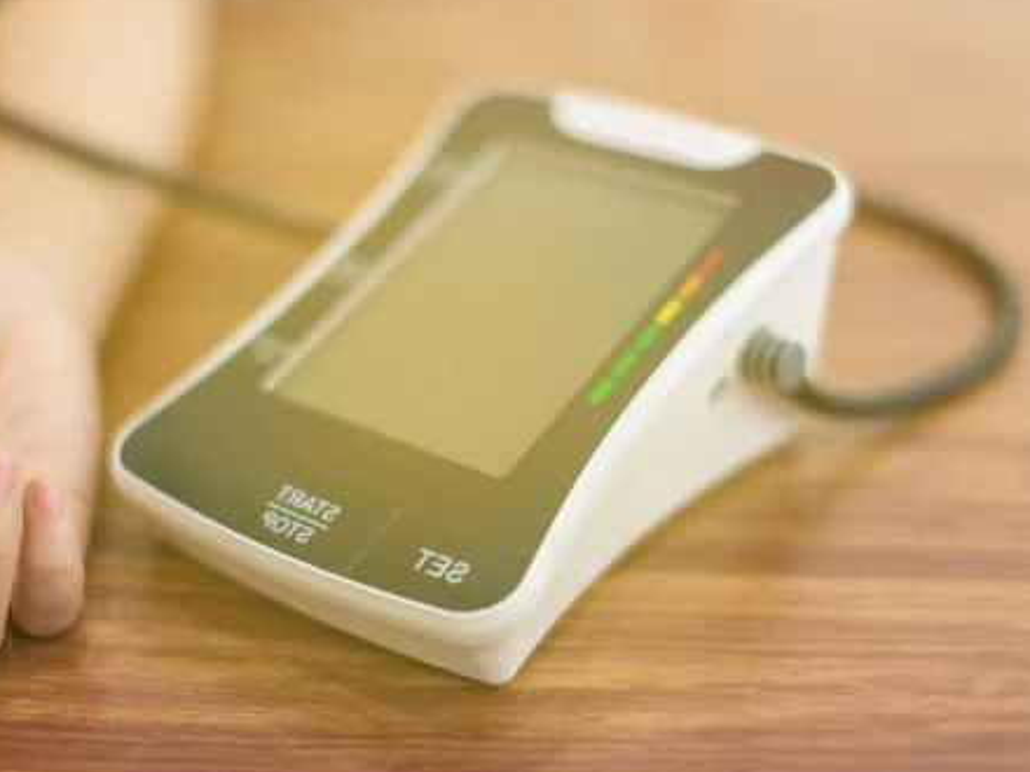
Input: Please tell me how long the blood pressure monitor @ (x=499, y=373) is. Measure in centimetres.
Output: 13.8 cm
